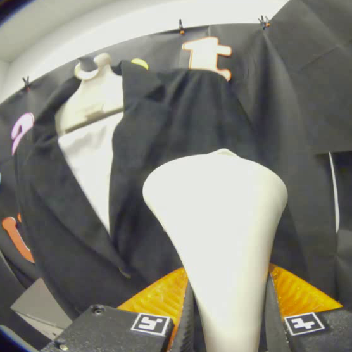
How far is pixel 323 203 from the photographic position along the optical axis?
22.98 inches

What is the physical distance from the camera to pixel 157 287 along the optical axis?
0.10 meters

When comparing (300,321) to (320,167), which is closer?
(300,321)

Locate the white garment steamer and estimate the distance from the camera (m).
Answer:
(220,237), 0.097 m

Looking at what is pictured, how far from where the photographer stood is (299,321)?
4.9 cm

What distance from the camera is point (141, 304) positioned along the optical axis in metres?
0.08

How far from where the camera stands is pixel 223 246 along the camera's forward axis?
3.75 inches

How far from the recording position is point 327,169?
0.58 m

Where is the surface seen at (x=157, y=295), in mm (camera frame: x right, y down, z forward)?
(-15, 73, 93)

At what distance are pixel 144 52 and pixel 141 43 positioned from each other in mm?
66

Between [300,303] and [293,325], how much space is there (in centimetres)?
2.2

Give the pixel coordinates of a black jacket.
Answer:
(177,142)

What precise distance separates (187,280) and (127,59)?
2.599ft

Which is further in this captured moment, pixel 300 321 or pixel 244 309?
pixel 244 309

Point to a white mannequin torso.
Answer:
[91,105]

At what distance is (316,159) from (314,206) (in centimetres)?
19.9

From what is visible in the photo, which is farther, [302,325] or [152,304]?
[152,304]

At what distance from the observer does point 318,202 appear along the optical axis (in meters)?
0.59

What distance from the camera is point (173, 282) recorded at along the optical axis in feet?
0.35

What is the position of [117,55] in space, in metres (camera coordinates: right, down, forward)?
(-0.269, -0.519, 0.626)
